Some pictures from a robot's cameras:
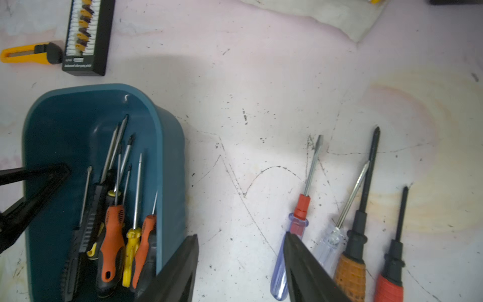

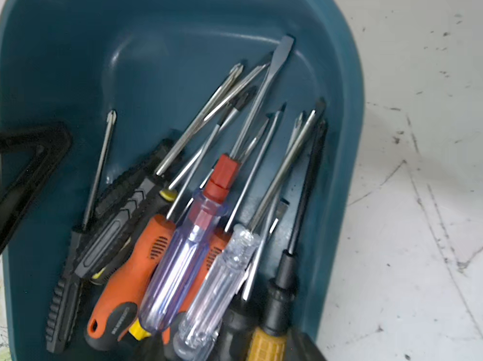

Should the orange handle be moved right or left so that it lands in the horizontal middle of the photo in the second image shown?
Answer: right
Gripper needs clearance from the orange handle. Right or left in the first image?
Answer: left
